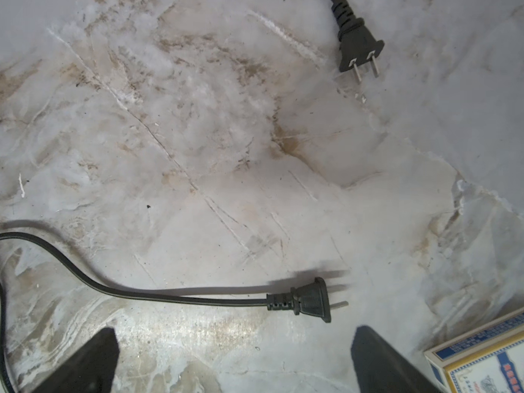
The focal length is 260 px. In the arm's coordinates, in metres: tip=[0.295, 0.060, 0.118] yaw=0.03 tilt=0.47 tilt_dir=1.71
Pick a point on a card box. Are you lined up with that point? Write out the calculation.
Card box: pixel (515, 367)
Going straight down, the gripper lands at: (245, 265)
Gap right in the image: about 0.189 m
Gap up in the image: about -0.059 m
Image right, in the arm's axes = (cos(yaw), sin(yaw)) = (cos(0.03), sin(0.03)) = (1.000, 0.030)
Image up, in the arm's axes = (-sin(yaw), cos(yaw)) = (-0.030, 1.000)
Move = gap right * image right + gap up * image up = 0.189 * (1.000, 0.030) + (-0.059) * (-0.030, 1.000) = (0.191, -0.053) m
Goal = tip + move = (0.295, 0.060) + (0.191, -0.053) = (0.486, 0.007) m
Length of the move = sqrt(0.191^2 + (-0.053)^2) = 0.198 m
Lined up (within 0.02 m)? 0.198 >= 0.02, so no
